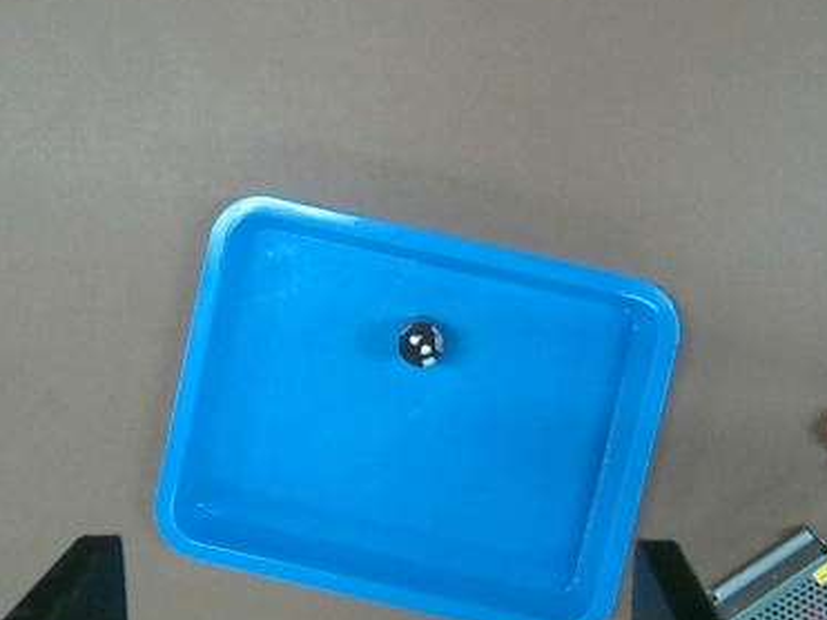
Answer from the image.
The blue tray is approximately 33.1 centimeters in width.
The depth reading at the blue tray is 63.4 centimeters.
